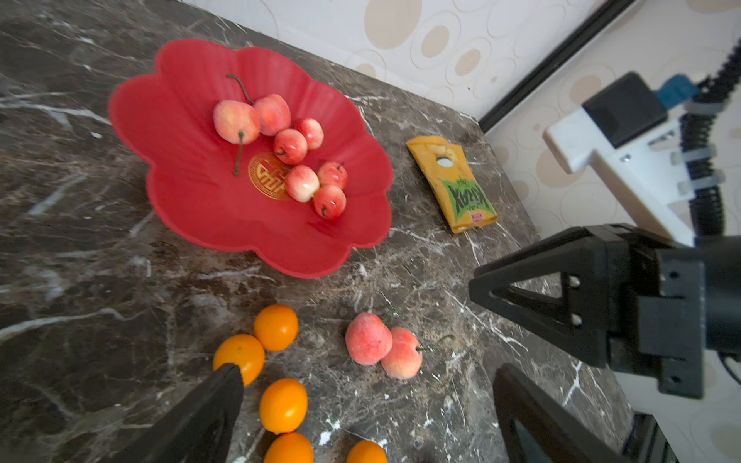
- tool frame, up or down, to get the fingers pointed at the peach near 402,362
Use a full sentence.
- In the gripper's frame, the vertical direction toward the peach near 402,362 is down.
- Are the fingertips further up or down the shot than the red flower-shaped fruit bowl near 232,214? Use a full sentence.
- In the shot, the fingertips appear further down.
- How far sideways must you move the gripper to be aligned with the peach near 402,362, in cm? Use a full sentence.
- The TCP must translate sideways to align with the peach near 402,362, by 3.3 centimeters right.
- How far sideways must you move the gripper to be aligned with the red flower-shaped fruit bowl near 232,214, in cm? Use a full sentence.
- The TCP must translate sideways to align with the red flower-shaped fruit bowl near 232,214, by 12.6 centimeters left.
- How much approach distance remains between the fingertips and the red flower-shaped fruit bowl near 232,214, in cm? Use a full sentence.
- Along the gripper's pointing direction, the red flower-shaped fruit bowl near 232,214 lies ahead of the fingertips by 16.3 centimeters.
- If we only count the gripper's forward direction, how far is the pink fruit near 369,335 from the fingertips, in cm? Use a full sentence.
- Looking down the gripper's axis, the fingertips are behind the pink fruit near 369,335 by 10.3 centimeters.
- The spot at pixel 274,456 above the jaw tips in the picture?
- No.
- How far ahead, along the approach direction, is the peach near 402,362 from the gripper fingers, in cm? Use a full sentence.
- The peach near 402,362 lies ahead of the gripper tips, along the gripper axis, by 9.9 centimeters.
